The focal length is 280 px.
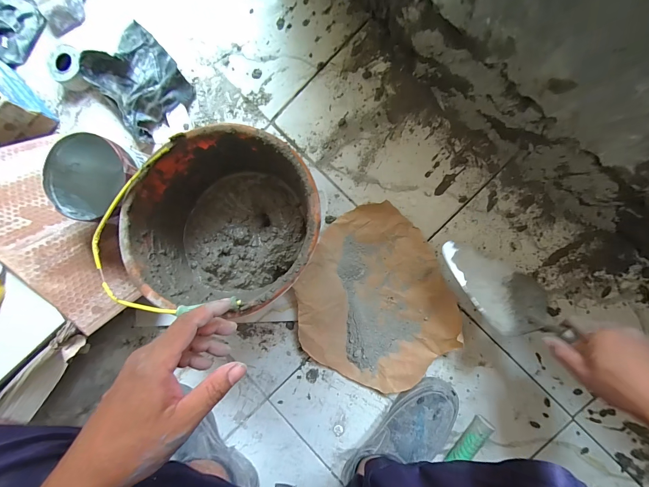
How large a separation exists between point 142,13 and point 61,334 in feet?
2.228

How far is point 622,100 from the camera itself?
13.33 inches

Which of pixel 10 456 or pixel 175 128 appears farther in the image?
pixel 175 128

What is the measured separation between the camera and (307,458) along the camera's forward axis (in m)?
0.560

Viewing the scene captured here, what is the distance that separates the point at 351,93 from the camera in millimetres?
580

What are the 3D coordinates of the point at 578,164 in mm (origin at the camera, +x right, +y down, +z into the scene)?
(417, -129, 462)

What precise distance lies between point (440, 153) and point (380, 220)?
0.178 meters

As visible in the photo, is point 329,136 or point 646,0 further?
point 329,136

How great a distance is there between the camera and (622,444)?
49.5cm

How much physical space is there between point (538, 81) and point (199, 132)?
1.599 feet

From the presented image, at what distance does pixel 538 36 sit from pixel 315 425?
71.7cm

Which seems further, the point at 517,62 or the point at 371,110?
the point at 371,110

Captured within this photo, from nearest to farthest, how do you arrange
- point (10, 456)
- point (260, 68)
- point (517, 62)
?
1. point (10, 456)
2. point (517, 62)
3. point (260, 68)

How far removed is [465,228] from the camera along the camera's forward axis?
53.8 cm

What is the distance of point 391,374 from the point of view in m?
0.527

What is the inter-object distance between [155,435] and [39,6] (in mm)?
954

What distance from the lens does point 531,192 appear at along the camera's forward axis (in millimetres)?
528

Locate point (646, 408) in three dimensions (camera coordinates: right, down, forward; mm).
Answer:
(319, 162, 278)

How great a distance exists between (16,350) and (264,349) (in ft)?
1.590

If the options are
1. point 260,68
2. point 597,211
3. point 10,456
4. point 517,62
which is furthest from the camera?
point 260,68

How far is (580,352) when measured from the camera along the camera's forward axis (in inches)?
13.46

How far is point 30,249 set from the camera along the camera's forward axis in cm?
48.9

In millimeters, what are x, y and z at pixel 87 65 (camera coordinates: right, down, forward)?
(-504, -380, 600)
